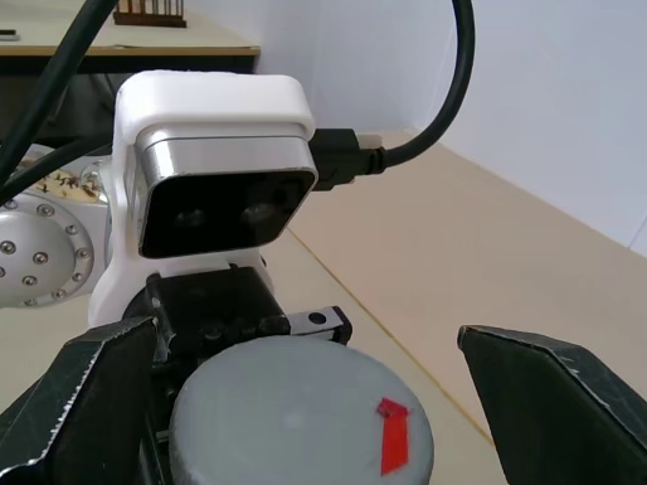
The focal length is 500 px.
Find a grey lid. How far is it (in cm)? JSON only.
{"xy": [276, 422], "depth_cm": 9.2}
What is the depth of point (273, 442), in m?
0.088
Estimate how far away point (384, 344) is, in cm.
41.9
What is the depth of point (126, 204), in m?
0.134
